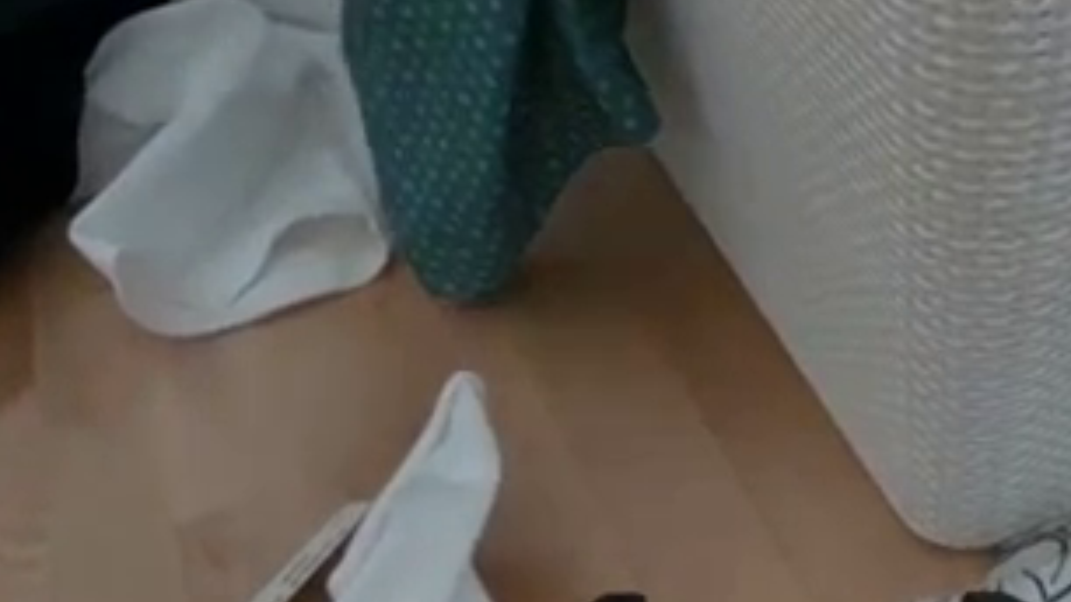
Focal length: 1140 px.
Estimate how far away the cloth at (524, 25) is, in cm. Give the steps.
True size ~ 8.9 cm
Edge pixels: (351, 64), (624, 3)
Size in pixels = sqrt((624 - 351)**2 + (64 - 3)**2) = 280 px
Depth = focal length * true size / size in pixels = 1140 * 8.9 / 280 = 36.2 cm
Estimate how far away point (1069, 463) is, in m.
0.30
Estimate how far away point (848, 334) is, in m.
0.30
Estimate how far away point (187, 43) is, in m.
0.47
